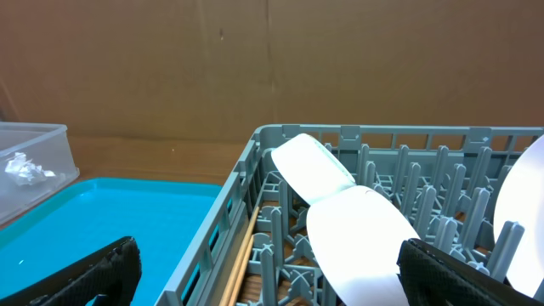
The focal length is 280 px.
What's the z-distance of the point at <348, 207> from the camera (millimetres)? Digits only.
246
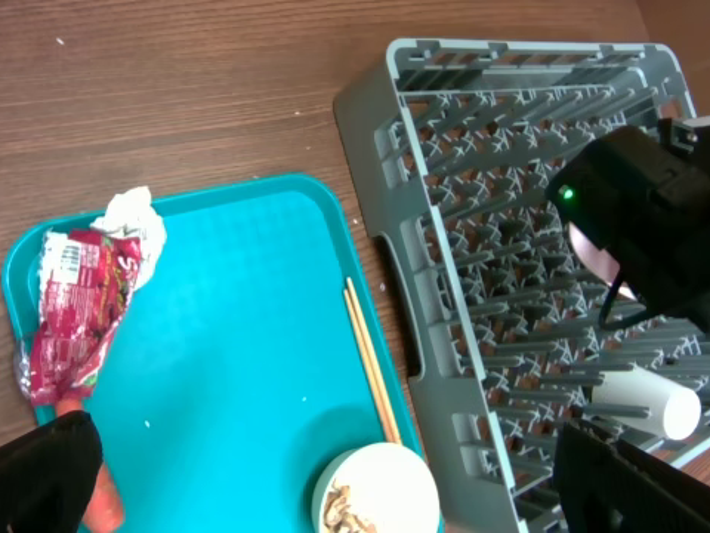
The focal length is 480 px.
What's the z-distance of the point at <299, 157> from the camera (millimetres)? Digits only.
506
